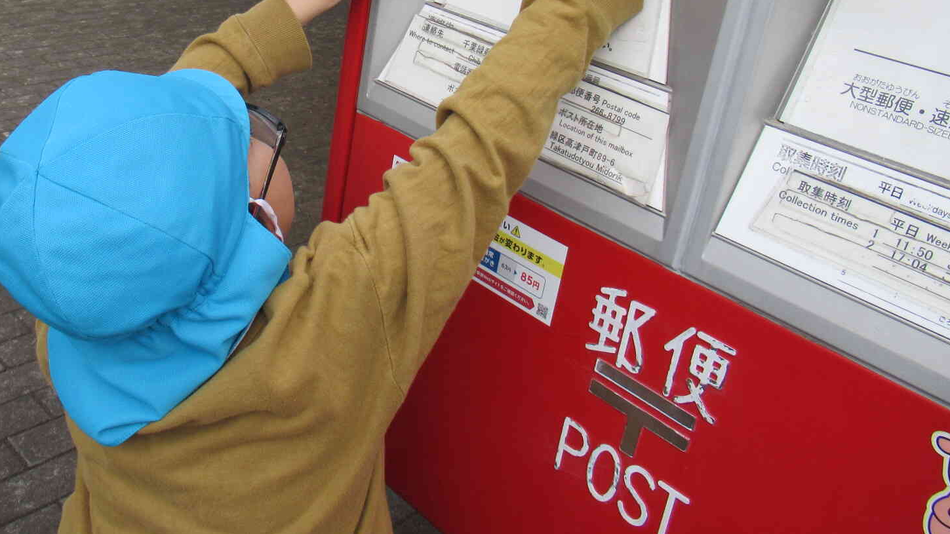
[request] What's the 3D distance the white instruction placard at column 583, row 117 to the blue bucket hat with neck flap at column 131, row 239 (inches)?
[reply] 16.4 inches
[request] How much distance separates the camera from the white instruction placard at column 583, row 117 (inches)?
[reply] 44.7 inches
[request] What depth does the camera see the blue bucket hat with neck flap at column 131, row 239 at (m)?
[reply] 0.946 meters
